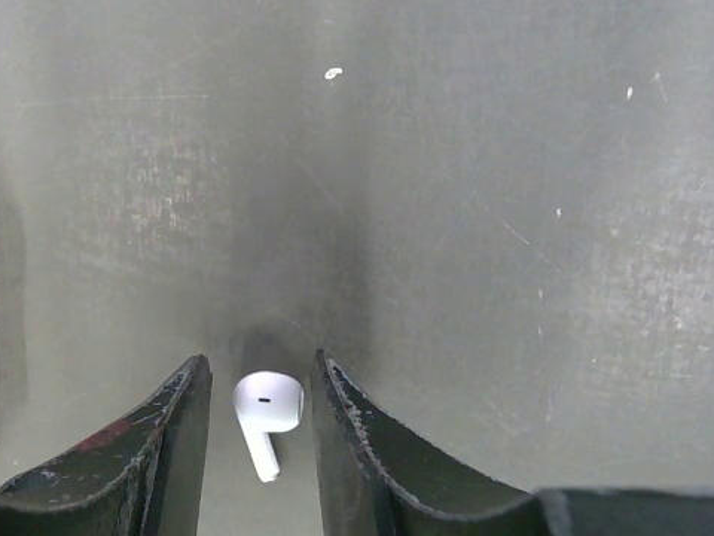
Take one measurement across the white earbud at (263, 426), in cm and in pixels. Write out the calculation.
Real size ≈ 1.4 cm
Edges: (241, 426), (295, 426)
Size in pixels = 295 − 241 = 54 px
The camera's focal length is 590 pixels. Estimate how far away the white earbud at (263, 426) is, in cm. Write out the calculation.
Depth = focal length × real size ÷ size in pixels = 590 × 1.4 ÷ 54 = 15.3 cm
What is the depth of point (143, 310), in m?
0.162
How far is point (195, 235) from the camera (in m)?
0.153
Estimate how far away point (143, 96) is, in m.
0.149
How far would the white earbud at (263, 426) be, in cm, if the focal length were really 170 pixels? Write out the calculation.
Depth = focal length × real size ÷ size in pixels = 170 × 1.4 ÷ 54 = 4.4 cm
